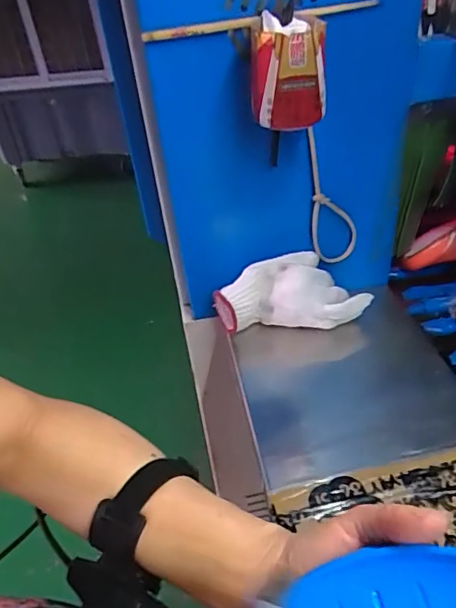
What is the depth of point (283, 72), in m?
0.452
